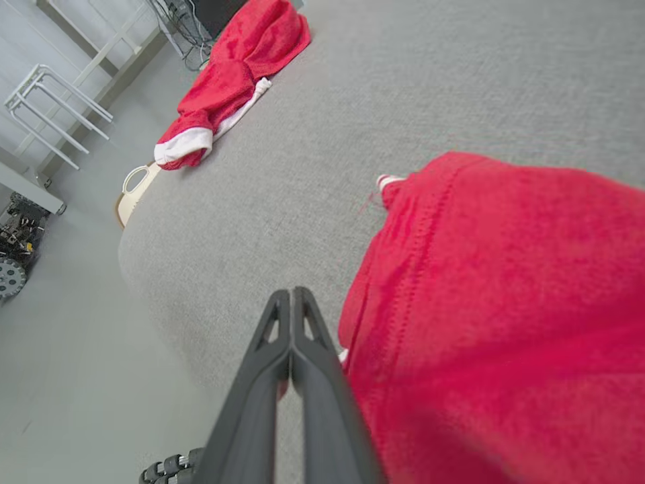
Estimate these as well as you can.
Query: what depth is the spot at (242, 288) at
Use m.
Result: 0.23 m
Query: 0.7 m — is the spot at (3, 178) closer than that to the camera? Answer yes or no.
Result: no
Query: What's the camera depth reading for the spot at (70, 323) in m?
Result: 1.28 m
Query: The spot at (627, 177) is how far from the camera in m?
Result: 0.15 m
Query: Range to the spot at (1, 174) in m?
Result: 1.73 m
